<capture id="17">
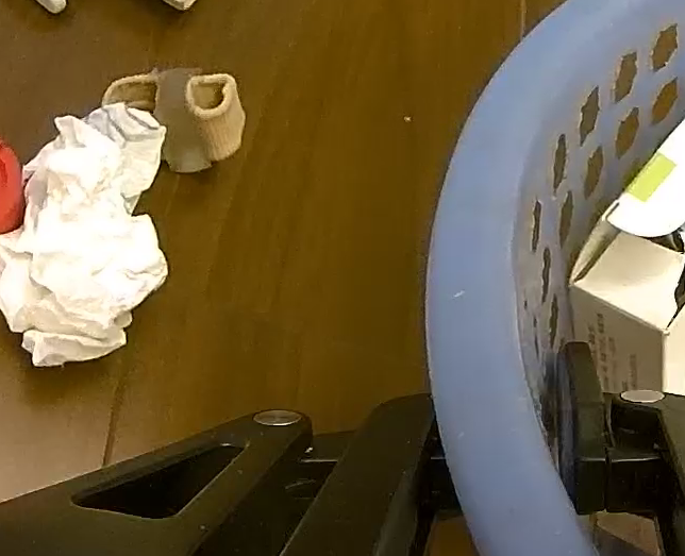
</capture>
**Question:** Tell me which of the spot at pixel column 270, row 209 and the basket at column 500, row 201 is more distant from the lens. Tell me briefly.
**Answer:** Farther: the spot at pixel column 270, row 209

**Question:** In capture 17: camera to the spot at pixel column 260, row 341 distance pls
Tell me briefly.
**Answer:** About 11.5 inches from the camera.

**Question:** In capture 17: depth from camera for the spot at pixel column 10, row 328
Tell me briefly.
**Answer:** About 10.0 inches.

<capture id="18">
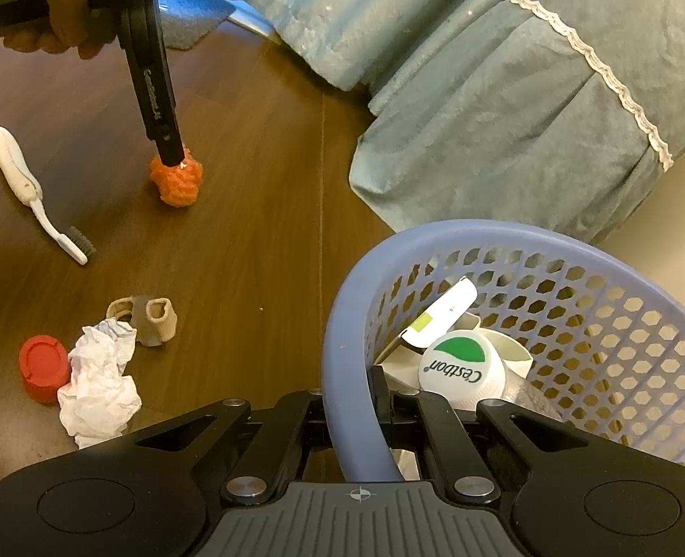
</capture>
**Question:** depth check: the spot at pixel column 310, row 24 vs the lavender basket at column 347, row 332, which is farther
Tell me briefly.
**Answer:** The spot at pixel column 310, row 24.

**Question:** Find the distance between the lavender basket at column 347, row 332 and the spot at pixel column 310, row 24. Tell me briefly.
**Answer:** They're about 31.6 inches apart.

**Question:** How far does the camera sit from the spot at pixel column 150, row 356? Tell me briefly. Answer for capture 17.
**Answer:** It's roughly 10.8 inches from the lens.

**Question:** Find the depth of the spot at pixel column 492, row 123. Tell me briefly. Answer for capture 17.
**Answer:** The spot at pixel column 492, row 123 sits about 4.7 inches away.

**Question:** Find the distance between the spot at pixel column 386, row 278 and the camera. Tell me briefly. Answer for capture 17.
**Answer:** Estimated at 12.9 inches.

